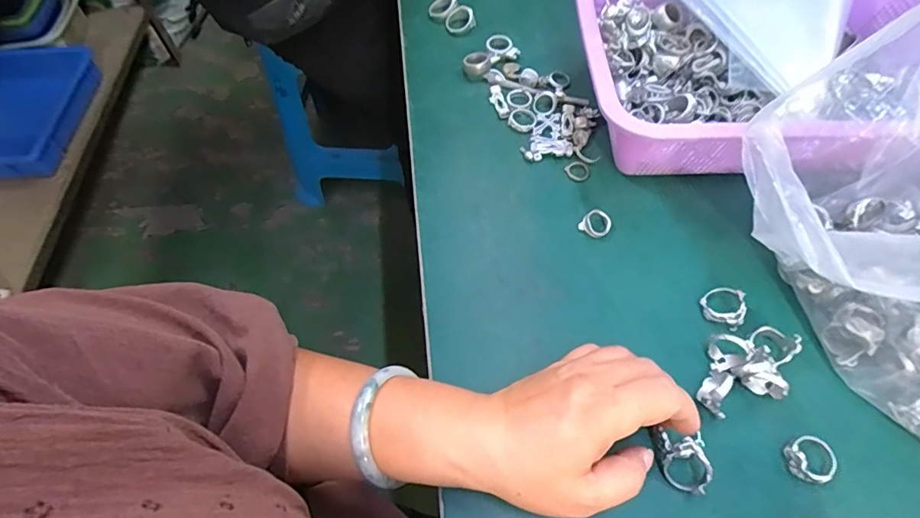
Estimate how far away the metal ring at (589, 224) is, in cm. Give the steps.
Endpoints: (583, 216), (608, 233)
True size ≈ 2.4 cm
Apparent size = √((608 - 583)² + (233 - 216)²) = 30 px
Focal length ≈ 480 px
Depth = focal length × true size / apparent size = 480 × 2.4 / 30 = 38.4 cm
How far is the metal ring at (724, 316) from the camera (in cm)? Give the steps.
Endpoints: (700, 308), (747, 308)
True size ≈ 3.2 cm
Apparent size = 747 - 700 = 47 px
Depth = focal length × true size / apparent size = 480 × 3.2 / 47 = 32.7 cm
